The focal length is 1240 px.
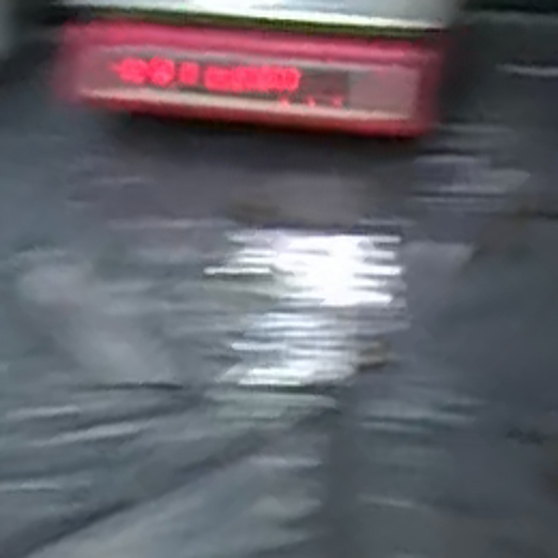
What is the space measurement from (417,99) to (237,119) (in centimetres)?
15.2

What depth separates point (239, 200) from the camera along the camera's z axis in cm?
99.6

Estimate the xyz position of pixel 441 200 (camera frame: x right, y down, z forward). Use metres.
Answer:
(0.126, -0.061, 0.969)

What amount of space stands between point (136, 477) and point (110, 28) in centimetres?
49.7

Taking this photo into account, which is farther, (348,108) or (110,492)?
(348,108)

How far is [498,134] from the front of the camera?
106.5 cm

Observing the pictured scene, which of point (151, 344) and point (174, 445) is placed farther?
point (151, 344)

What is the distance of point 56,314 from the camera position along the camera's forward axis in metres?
0.862

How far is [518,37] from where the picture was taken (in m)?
1.241

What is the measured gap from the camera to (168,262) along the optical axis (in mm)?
923

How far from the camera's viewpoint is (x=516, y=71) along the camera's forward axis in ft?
3.818

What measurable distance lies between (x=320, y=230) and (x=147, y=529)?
1.115 ft

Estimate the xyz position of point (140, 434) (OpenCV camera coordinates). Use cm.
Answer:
(-8.4, 9.5, 75.2)

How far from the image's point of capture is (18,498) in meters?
0.703

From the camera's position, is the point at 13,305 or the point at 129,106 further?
the point at 129,106

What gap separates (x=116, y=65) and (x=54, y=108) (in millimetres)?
69

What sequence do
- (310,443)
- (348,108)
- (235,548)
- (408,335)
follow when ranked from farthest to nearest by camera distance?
1. (348,108)
2. (408,335)
3. (310,443)
4. (235,548)

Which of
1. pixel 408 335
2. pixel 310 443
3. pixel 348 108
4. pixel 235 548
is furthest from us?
pixel 348 108

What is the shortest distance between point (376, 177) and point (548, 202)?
13.8 centimetres

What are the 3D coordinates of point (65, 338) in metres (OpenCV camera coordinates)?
(-0.143, 0.040, 0.834)

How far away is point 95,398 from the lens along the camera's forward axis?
2.568ft

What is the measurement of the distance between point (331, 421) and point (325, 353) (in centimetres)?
7.3

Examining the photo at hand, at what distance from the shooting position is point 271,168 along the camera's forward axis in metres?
1.031
